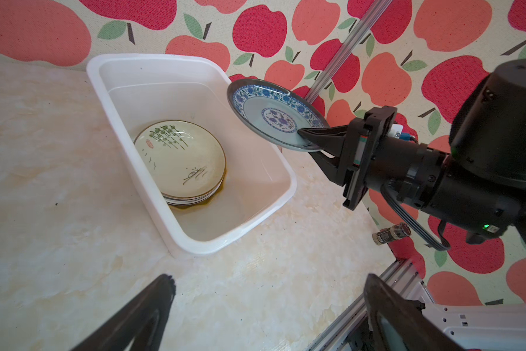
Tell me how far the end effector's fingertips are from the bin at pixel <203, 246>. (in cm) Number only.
16.8
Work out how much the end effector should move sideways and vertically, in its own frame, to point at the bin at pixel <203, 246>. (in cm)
7.5 to the left, then 9.7 down
